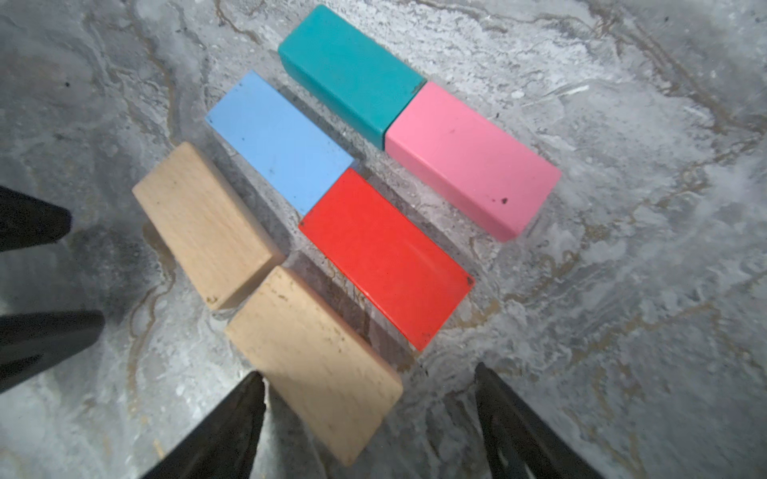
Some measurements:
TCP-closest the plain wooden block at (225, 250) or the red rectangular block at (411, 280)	The red rectangular block
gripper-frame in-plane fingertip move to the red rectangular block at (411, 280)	1 centimeter right, then 3 centimeters up
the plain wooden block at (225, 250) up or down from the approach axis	Up
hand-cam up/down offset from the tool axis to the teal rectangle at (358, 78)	9 centimeters up
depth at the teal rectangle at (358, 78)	11 centimeters
